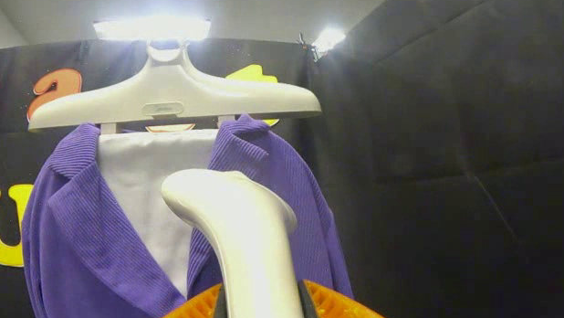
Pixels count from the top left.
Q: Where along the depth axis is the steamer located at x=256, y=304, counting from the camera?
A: 105 mm
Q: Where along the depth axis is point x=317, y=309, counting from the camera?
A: 106 mm
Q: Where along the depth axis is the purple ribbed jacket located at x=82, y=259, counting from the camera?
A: 224 mm
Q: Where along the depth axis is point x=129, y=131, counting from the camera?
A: 319 mm
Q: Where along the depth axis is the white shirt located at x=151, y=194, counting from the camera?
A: 295 mm
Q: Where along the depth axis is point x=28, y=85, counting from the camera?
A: 788 mm
